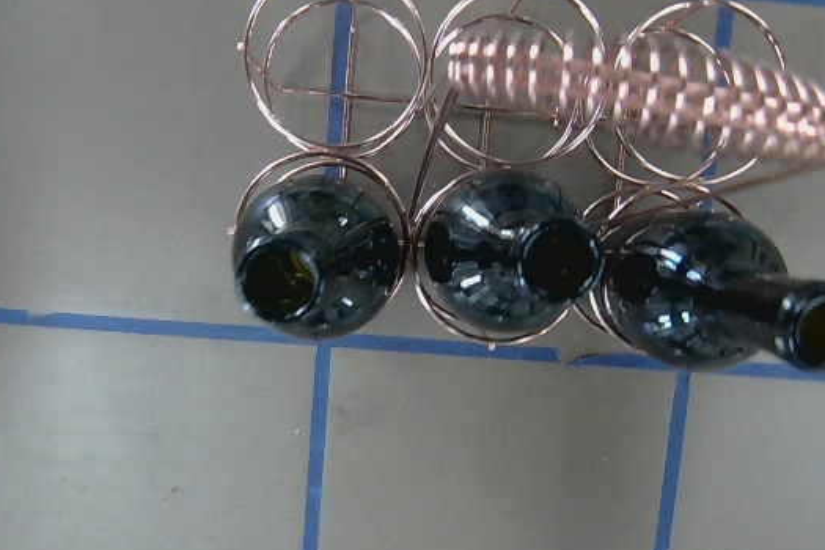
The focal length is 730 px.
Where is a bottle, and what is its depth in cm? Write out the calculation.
Location: (698, 293)
Edges: (735, 362), (737, 218)
Size in the image = sqrt((737 - 735)^2 + (362 - 218)^2) = 144 px
Real size ≈ 6.1 cm
Distance = focal length * real size / size in the image = 730 * 6.1 / 144 = 30.9 cm
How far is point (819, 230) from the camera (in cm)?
47.0
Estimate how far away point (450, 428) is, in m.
0.482
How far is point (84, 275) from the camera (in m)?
0.465
